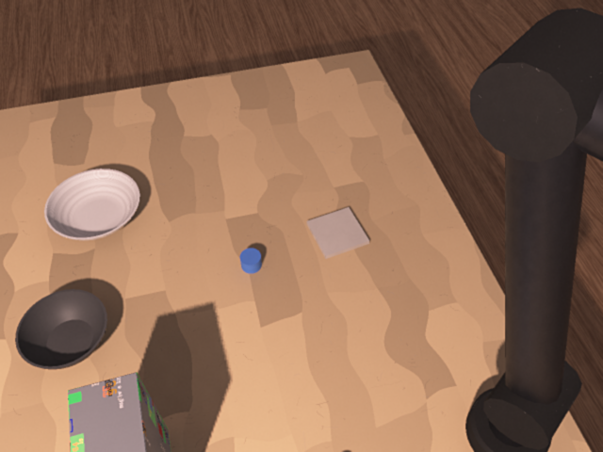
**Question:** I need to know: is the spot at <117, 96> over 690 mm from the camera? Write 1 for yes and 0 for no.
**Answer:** 1

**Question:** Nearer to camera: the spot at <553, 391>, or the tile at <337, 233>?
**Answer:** The spot at <553, 391>.

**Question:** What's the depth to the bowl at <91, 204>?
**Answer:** 905 mm.

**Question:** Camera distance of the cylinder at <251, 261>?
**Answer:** 814 mm.

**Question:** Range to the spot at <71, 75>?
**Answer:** 2193 mm.

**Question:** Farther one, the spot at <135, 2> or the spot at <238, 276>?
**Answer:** The spot at <135, 2>.

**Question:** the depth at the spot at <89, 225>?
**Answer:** 879 mm.

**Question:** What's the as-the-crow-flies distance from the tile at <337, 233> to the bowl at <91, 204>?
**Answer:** 384 mm.

